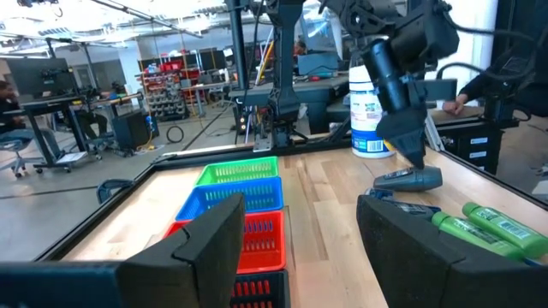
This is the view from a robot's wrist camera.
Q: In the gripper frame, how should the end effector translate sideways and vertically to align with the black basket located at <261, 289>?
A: Left: 0.024 metres / down: 0.151 metres.
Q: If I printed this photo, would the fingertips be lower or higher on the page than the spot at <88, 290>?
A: Higher.
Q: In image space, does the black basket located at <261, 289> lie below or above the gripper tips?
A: Below.
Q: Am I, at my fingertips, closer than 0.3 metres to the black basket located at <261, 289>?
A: Yes.
